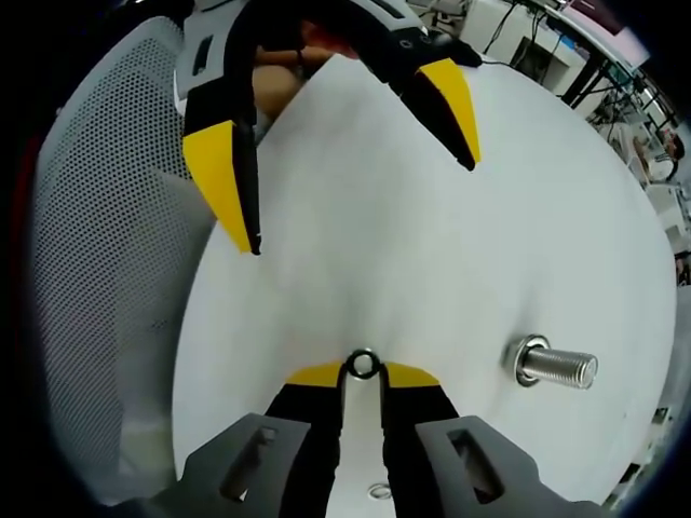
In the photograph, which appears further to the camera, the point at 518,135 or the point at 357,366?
the point at 518,135

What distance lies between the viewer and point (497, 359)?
12.2 centimetres

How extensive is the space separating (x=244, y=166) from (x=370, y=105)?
151 millimetres

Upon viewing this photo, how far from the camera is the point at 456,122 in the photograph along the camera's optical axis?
0.238ft

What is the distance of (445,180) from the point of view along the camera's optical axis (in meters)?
0.147

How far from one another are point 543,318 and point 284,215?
20.3 centimetres

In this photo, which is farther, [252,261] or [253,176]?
[252,261]

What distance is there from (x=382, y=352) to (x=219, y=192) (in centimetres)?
11.5

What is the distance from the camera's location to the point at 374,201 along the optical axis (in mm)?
144

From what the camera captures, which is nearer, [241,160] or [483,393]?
[241,160]

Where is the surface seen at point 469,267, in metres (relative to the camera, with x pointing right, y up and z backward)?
(0.074, -0.002, -0.134)

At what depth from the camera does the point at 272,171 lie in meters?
0.151

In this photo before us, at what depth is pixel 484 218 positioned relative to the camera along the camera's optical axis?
0.462 feet

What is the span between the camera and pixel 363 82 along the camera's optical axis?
172 millimetres

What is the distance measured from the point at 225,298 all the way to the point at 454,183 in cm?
17.7

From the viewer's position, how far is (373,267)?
0.136 metres

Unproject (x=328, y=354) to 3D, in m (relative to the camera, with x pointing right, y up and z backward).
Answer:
(-0.014, -0.052, -0.126)

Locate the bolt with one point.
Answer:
[555, 365]

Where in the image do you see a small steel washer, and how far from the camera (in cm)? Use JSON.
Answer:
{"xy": [363, 365], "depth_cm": 12.4}
